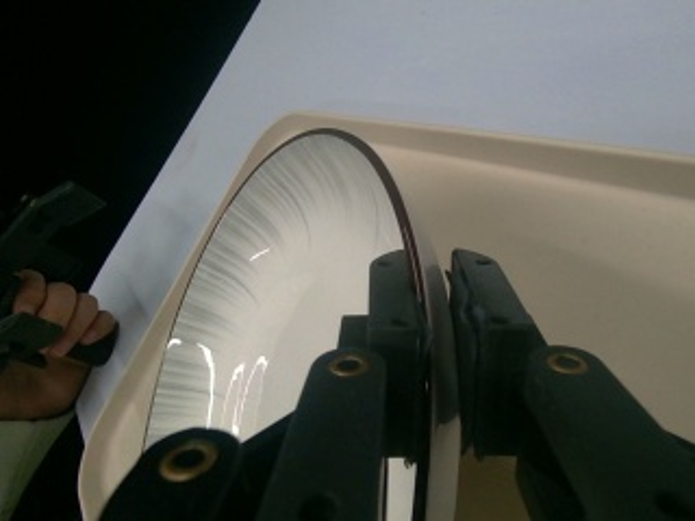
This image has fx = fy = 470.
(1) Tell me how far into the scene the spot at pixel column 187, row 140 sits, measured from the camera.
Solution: about 18.1 inches
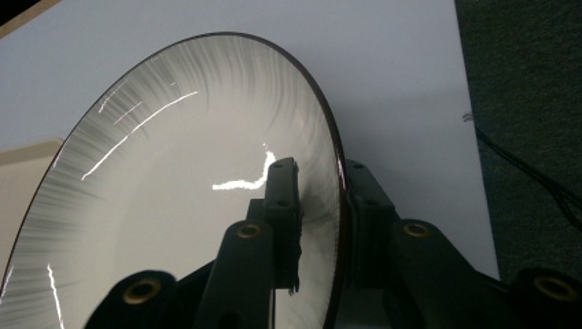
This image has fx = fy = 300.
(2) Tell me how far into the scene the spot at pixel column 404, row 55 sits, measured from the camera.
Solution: about 5.1 inches
